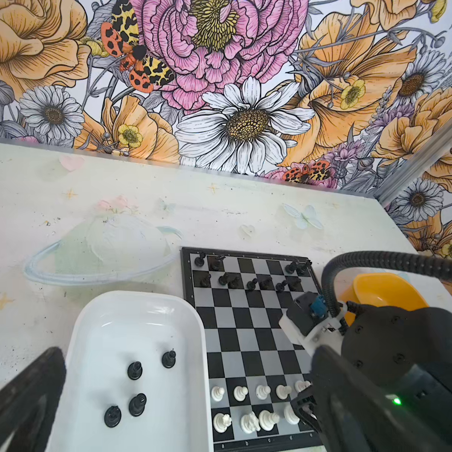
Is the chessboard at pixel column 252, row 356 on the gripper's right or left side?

Right

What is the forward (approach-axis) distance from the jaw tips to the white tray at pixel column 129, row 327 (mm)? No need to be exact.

Roughly 209 millimeters

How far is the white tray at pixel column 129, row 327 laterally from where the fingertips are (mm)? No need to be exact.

86 millimeters to the left

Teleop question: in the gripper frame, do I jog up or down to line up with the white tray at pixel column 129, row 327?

Down

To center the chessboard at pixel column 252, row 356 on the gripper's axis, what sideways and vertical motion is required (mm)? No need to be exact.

99 millimeters to the right, 262 millimeters down

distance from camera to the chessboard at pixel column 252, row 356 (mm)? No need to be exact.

Roughly 386 millimeters

